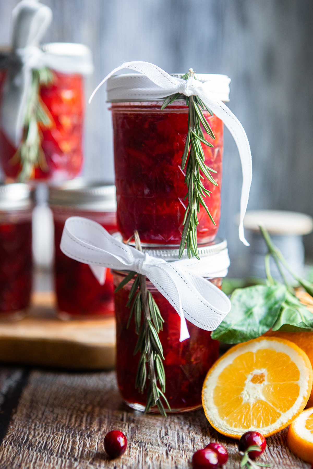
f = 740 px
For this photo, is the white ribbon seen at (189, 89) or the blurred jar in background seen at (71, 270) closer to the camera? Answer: The white ribbon.
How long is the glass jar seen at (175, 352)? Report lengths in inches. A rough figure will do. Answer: 4 in.
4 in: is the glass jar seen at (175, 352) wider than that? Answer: No.
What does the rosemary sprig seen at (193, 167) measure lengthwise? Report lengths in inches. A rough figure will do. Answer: 4 in.
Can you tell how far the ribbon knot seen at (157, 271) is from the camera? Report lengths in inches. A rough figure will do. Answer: 16 in.
